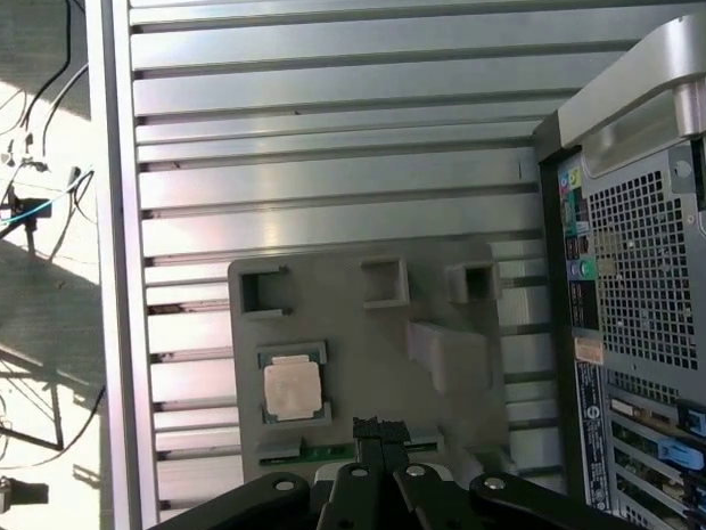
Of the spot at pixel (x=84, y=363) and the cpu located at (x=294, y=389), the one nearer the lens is the cpu located at (x=294, y=389).
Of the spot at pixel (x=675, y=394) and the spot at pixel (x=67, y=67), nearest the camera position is the spot at pixel (x=675, y=394).
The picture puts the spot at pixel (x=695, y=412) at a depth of 23 centimetres.
